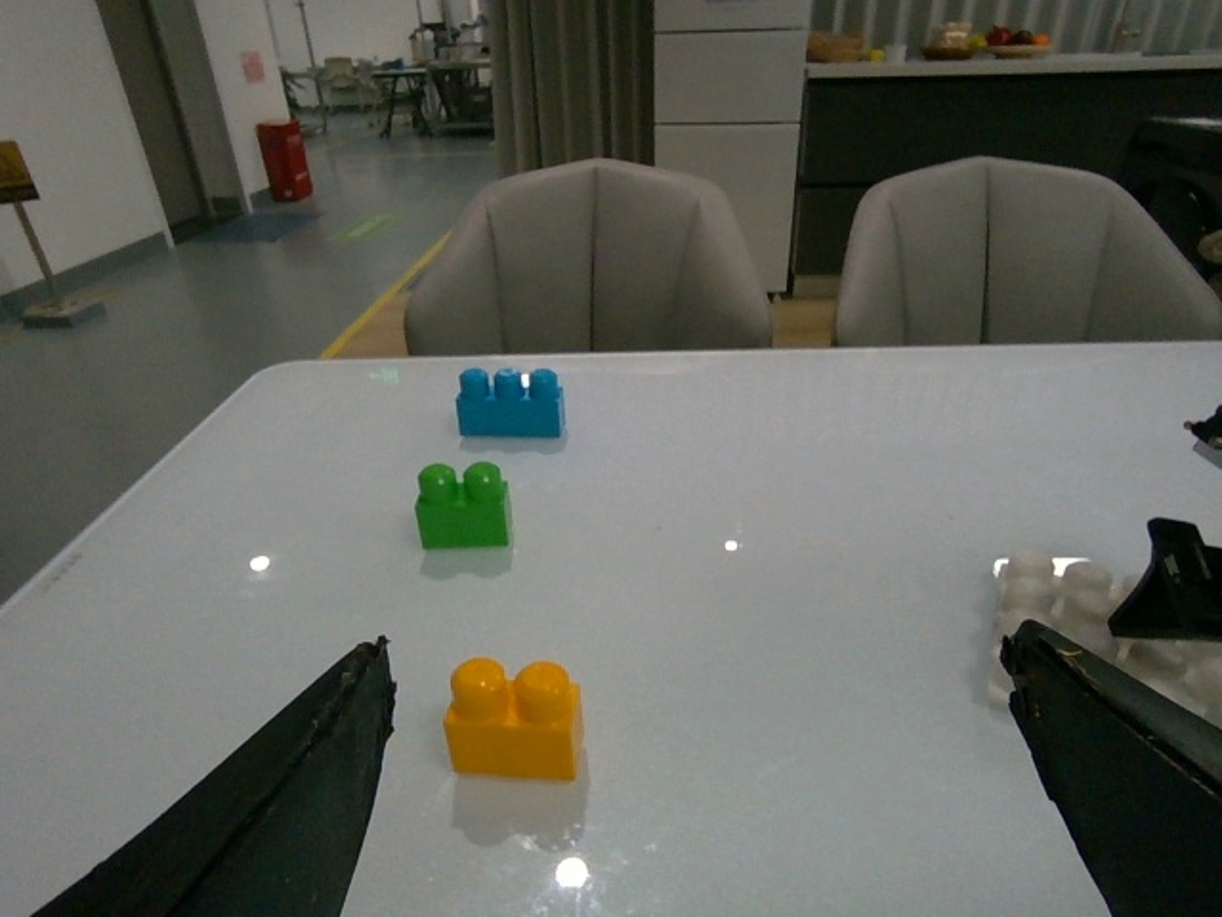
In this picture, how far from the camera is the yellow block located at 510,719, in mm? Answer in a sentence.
The yellow block located at 510,719 has a depth from the camera of 368 mm.
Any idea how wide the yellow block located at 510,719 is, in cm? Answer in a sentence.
The real width of the yellow block located at 510,719 is roughly 6.7 cm.
